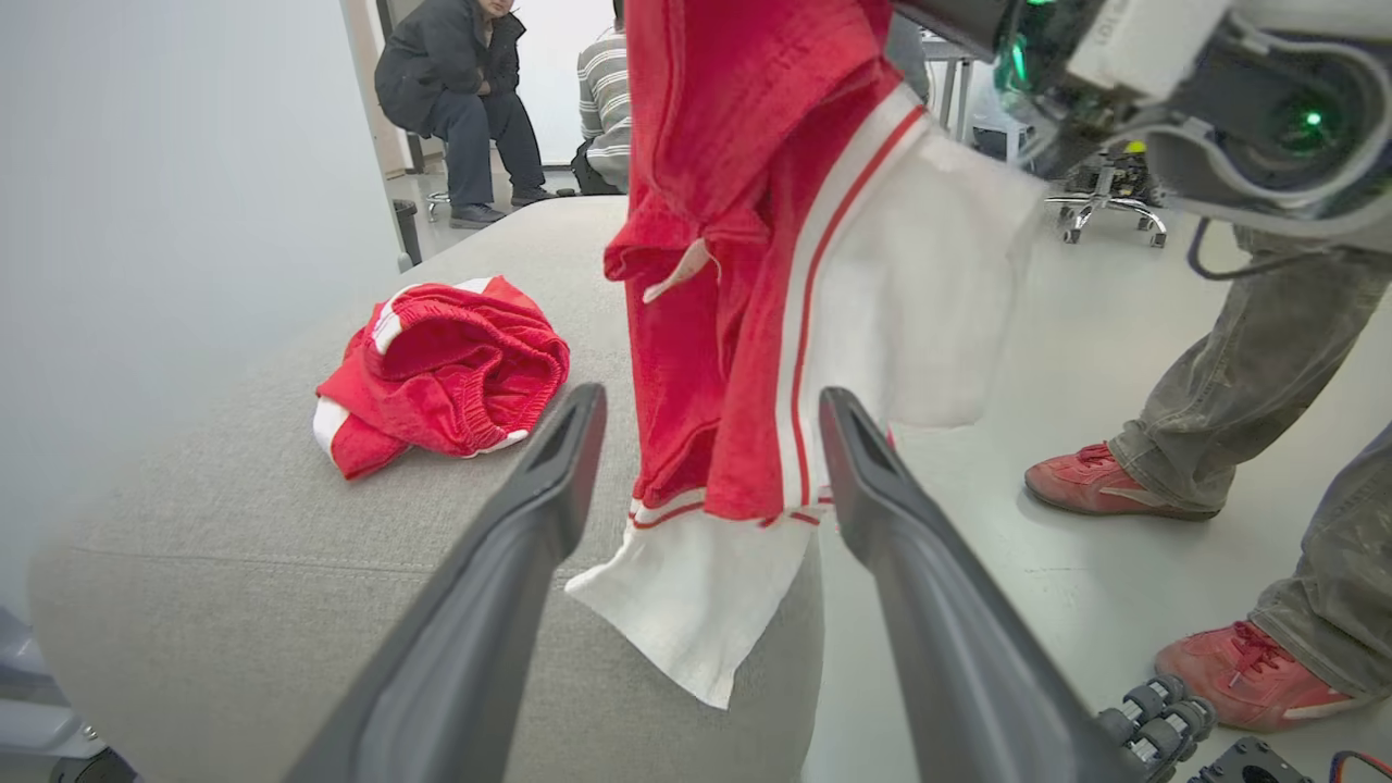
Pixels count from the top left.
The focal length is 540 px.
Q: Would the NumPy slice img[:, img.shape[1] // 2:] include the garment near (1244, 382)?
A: yes
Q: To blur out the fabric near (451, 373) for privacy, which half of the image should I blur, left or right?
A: left
